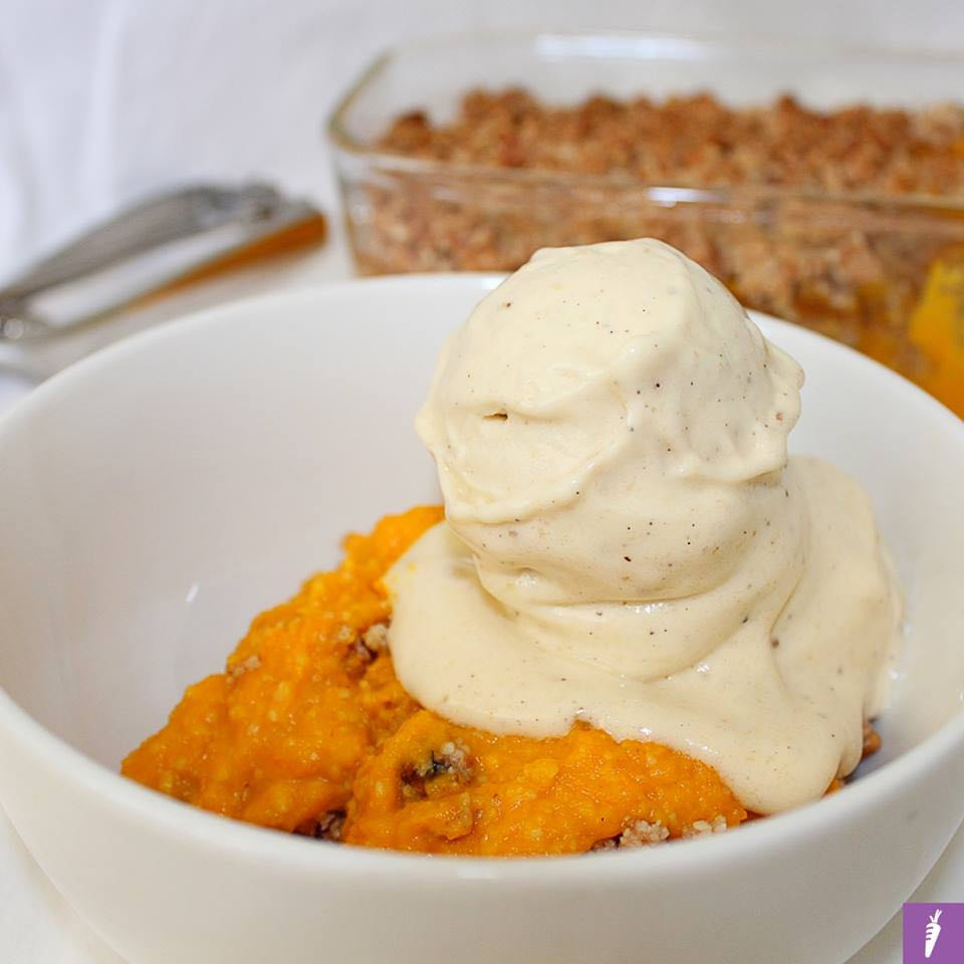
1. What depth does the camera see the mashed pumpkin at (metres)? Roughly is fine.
0.26
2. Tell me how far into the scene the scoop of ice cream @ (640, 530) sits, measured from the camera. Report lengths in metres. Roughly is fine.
0.26
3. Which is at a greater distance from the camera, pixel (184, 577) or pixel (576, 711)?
pixel (184, 577)
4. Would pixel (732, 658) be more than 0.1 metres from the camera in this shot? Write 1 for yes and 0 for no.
1
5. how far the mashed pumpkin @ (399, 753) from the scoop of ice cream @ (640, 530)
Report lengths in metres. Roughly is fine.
0.05
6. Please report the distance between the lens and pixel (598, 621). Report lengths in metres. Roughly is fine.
0.27
